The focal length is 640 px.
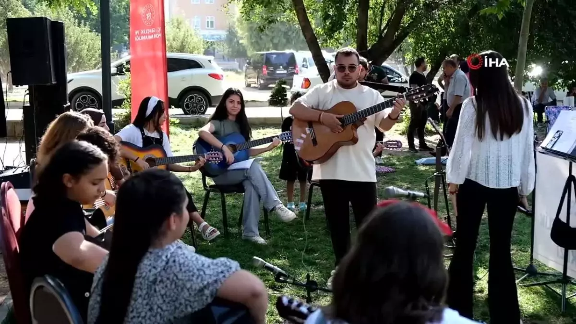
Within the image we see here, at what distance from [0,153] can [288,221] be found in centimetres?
703

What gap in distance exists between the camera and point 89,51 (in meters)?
31.4

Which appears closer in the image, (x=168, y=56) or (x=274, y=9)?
(x=274, y=9)

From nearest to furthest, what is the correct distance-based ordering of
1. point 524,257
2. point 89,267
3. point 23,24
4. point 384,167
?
point 89,267 < point 524,257 < point 23,24 < point 384,167

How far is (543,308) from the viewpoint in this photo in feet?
13.9

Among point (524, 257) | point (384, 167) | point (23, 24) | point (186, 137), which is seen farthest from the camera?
point (186, 137)

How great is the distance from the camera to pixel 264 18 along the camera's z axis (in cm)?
1416

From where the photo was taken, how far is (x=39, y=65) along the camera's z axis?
272 inches

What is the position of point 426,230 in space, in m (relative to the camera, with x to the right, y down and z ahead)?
(0.34, 0.17, 1.57)

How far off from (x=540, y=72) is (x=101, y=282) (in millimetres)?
14037

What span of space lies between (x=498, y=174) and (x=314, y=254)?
222cm

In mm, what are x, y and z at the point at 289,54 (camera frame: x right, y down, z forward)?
(72, -4562, 27391)

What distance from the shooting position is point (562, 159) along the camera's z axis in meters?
4.28

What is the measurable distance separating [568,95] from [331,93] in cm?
1224

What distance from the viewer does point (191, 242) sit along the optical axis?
5598 millimetres

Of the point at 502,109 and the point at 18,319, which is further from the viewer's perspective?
the point at 502,109

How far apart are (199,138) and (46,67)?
2.27 m

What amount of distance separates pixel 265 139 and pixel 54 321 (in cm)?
382

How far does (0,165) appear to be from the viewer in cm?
980

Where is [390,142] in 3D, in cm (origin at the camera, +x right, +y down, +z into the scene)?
(91, -17, 573)

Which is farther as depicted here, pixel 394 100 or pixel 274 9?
pixel 274 9

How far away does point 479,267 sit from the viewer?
5.05 m

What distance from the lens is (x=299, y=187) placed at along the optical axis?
26.1 ft
